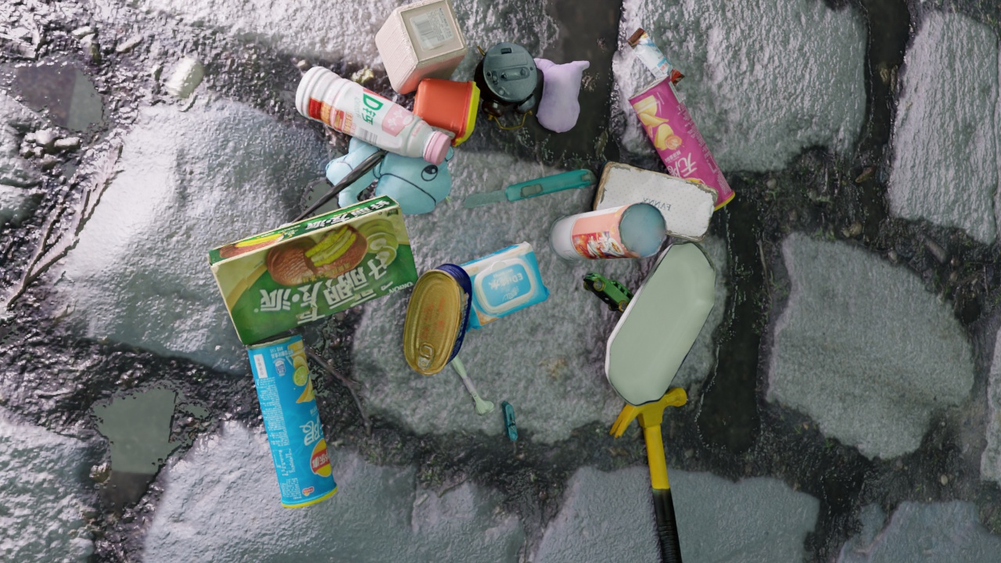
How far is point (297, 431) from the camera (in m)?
0.877
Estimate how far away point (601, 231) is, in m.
0.933
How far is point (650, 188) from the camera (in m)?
1.018
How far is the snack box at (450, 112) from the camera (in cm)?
96.4
